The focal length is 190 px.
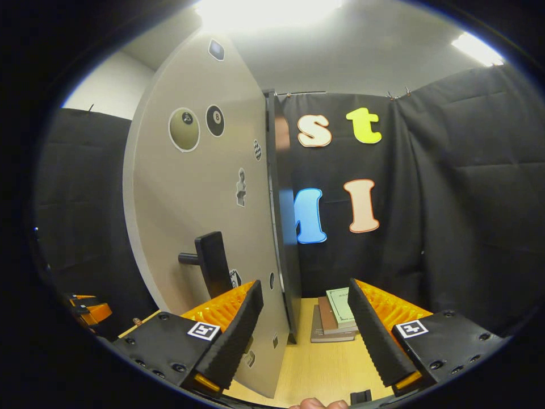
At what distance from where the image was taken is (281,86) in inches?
41.42

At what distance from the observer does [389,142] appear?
2.638ft

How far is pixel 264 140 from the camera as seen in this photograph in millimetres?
396

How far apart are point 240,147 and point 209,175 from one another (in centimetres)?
10.8

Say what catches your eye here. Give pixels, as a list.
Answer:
- dark handle (212, 264)

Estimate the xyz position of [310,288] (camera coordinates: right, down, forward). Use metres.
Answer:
(0.191, 0.512, 0.866)

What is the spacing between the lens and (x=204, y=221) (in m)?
0.175

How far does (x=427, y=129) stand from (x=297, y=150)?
28.21 inches

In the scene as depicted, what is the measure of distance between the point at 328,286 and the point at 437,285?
59.2 cm

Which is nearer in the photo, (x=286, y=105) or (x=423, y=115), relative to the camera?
(x=423, y=115)

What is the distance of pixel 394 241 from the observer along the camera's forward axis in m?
0.762

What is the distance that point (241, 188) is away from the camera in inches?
10.70

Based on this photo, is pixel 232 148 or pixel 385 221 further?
pixel 385 221

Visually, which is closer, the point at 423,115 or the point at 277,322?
the point at 277,322

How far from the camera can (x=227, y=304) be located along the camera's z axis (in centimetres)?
10.4

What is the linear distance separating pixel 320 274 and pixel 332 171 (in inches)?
24.07

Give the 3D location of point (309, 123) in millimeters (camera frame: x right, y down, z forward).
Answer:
(183, -503, 887)

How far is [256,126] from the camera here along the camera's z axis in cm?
34.6
